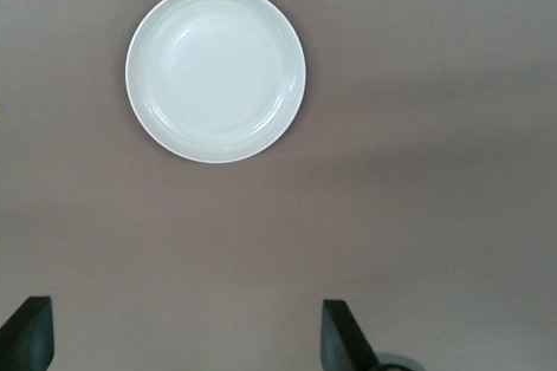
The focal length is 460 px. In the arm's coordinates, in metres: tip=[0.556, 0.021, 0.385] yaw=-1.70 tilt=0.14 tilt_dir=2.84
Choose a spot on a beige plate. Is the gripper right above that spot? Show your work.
Beige plate: pixel (215, 73)
Going straight down, the gripper lands at: (216, 112)
Offset right in the picture ≈ 0.000 m
Offset up in the picture ≈ 0.044 m
Picture right, in the arm's axes = (cos(yaw), sin(yaw)) = (cos(-1.70), sin(-1.70)) = (-0.129, -0.992)
Picture up, in the arm's axes = (-sin(yaw), cos(yaw)) = (0.992, -0.129)
Move = offset right × picture right + offset up × picture up = 0.000 × (-0.129, -0.992) + 0.044 × (0.992, -0.129) = (0.044, -0.006) m
Goal = tip + move = (0.556, 0.021) + (0.044, -0.006) = (0.600, 0.015) m
Distance to move = √(0.044² + (-0.006)²) = 0.044 m
Lined up (within 0.02 m)? 0.044 ≥ 0.02, so no
